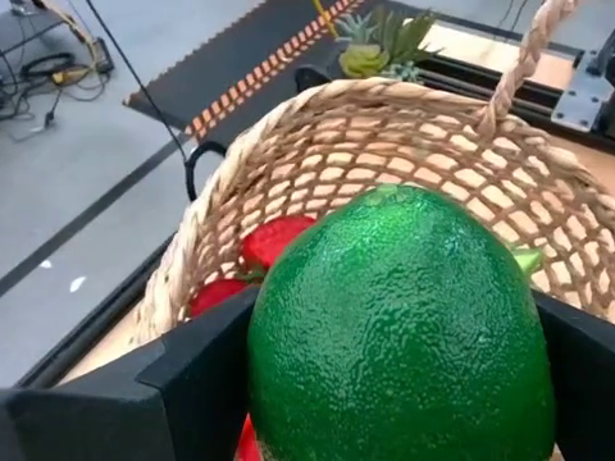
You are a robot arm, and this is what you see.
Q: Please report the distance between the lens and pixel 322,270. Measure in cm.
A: Close to 7 cm.
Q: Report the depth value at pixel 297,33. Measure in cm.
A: Estimated at 205 cm.
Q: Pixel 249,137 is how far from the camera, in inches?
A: The depth is 9 in.
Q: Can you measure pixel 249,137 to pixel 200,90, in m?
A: Estimated: 1.83 m.
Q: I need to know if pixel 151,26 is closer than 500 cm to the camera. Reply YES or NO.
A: YES
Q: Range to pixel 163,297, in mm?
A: It's about 183 mm away.
